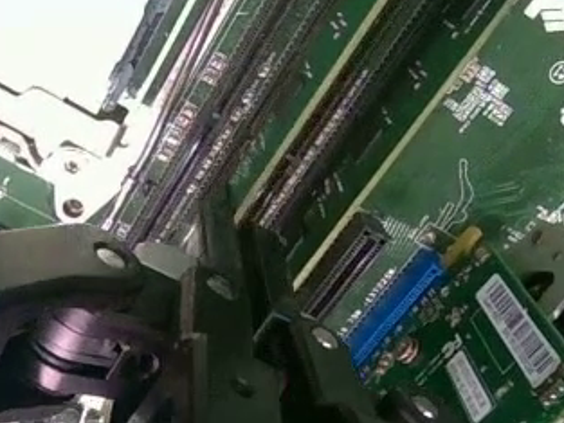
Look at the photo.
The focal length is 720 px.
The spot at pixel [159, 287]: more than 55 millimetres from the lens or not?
Yep.
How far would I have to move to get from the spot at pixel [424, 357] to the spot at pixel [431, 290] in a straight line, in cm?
2.0 centimetres.
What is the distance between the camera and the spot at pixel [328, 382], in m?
0.117 metres.
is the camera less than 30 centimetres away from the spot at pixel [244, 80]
Yep.
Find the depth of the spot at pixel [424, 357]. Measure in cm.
17.1 centimetres.
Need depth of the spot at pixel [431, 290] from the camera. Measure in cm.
18.4 centimetres.
